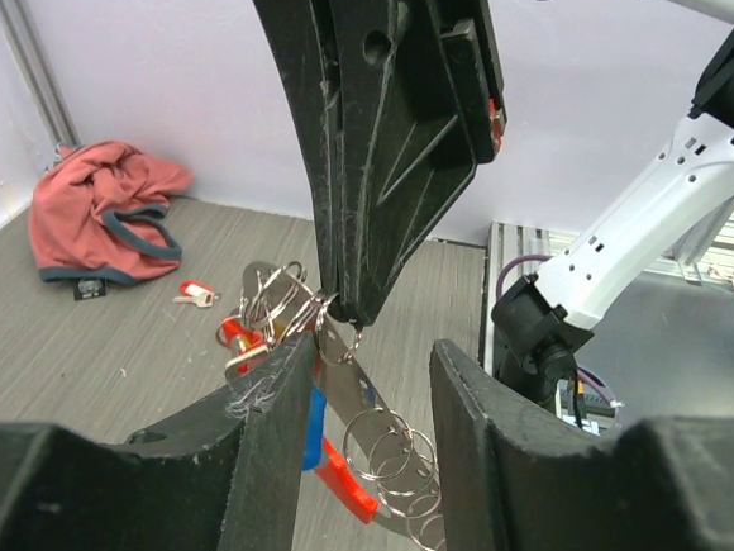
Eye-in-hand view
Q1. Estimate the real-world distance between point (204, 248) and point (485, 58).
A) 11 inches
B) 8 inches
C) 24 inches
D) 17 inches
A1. C

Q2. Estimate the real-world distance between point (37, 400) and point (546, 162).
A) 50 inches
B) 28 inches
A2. B

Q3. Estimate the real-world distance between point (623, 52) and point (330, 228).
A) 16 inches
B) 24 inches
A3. B

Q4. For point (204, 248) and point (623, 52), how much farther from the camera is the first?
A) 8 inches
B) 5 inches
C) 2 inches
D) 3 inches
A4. B

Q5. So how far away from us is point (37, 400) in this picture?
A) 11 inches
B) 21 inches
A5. B

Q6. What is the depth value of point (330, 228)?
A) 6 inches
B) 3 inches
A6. A

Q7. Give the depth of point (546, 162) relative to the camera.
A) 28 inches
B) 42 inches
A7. A

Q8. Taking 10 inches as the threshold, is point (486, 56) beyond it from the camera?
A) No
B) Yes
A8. A

